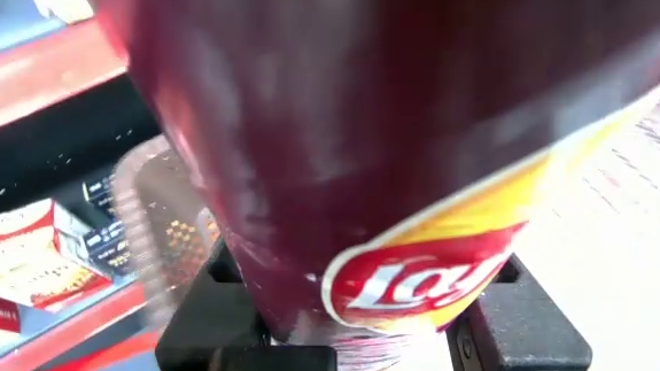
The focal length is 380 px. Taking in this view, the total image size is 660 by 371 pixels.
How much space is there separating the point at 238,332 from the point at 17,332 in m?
0.643

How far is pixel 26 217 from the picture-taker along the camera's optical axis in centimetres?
50.0

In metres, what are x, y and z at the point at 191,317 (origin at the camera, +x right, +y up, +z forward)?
(-0.029, -0.028, 0.080)

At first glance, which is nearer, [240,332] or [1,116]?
[240,332]

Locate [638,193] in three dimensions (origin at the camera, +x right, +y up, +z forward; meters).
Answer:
(0.264, -0.007, 0.324)

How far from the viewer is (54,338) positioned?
0.536 meters

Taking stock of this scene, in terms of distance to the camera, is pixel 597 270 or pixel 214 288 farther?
pixel 597 270

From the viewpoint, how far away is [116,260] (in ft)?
1.756

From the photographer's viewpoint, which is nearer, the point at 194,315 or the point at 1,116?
the point at 194,315

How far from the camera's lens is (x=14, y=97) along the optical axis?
0.263m

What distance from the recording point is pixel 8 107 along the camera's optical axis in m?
0.263

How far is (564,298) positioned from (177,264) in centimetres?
29.3

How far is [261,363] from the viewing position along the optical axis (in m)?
0.067

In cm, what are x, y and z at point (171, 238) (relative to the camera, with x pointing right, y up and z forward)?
(-11.9, -4.0, 28.3)

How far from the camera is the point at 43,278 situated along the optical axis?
49.7 cm

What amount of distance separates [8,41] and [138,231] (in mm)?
159

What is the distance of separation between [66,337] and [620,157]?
0.709 m

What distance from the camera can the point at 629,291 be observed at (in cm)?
29.2

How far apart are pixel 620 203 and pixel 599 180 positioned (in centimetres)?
2.4

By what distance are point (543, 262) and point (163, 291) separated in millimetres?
287

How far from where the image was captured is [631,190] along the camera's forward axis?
1.069 feet
